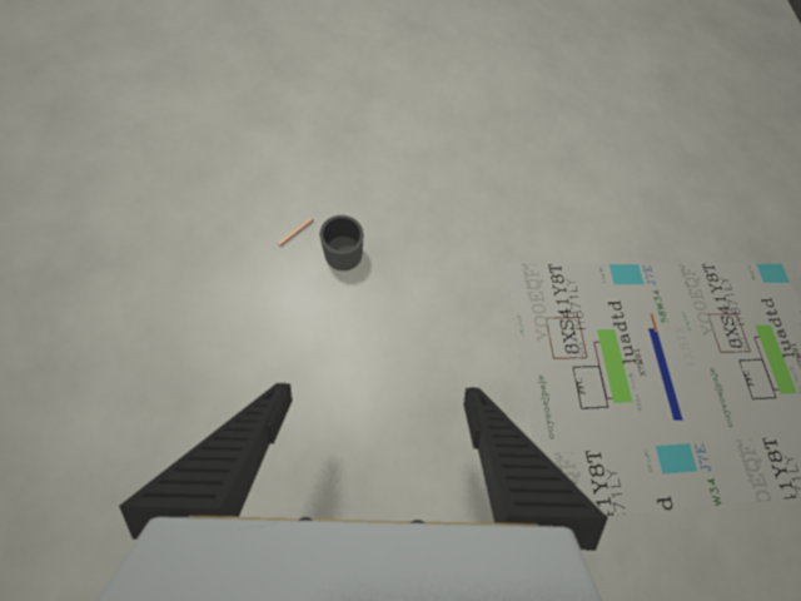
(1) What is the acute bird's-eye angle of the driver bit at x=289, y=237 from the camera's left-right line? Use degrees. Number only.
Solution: 46
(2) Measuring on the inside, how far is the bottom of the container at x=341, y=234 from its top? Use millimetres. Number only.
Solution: 30
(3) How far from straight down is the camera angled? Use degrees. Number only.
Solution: 20
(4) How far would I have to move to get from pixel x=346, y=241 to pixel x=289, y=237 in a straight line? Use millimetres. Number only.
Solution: 49
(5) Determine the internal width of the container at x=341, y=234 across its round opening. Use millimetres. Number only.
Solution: 30
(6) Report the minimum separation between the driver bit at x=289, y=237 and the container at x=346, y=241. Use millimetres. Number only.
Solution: 24
